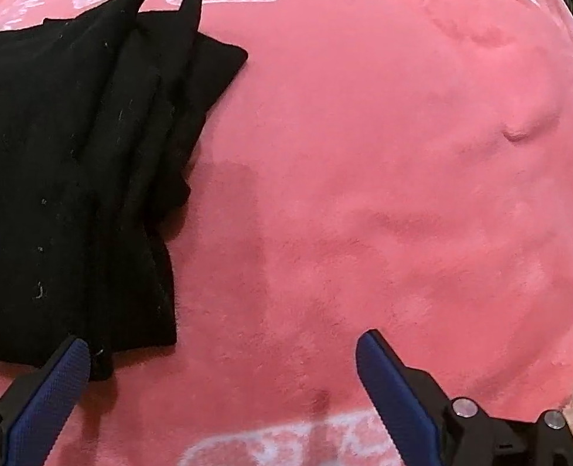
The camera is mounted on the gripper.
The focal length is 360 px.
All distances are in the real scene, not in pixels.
line length the spot at 393,405 to the spot at 303,107: 168 mm
camera range to the garment at pixel 27,204: 127 mm
estimated depth of the spot at 508,86: 304 mm
the spot at 303,107 depth value: 204 mm
measured distance the spot at 508,133 to the garment at pixel 27,204: 342 mm
the spot at 469,330 depth: 167 mm
lens-to-spot at 393,405 distance: 87 mm
farther of the spot at 299,54 and the spot at 139,140: the spot at 299,54
